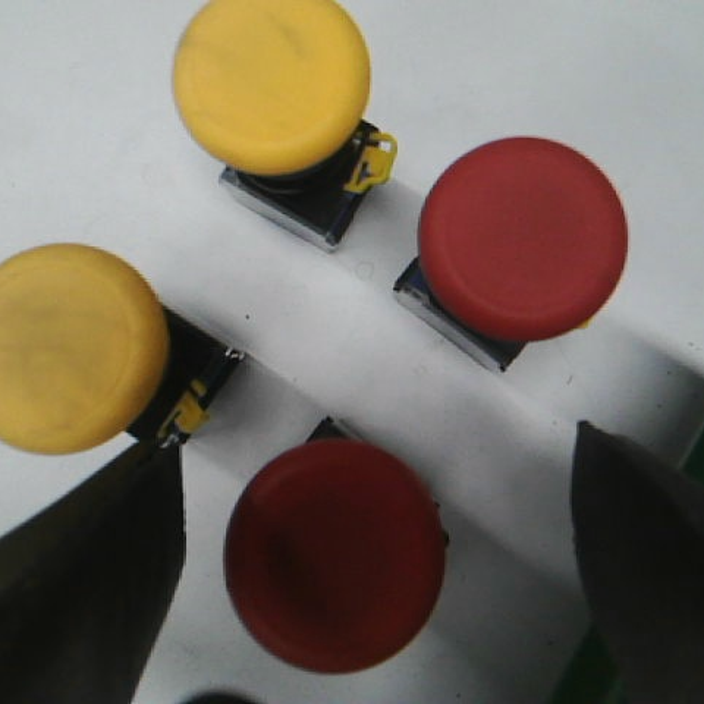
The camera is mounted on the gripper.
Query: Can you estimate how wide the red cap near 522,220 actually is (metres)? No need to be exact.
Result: 0.04 m.
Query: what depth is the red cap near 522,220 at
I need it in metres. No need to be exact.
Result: 0.13 m.
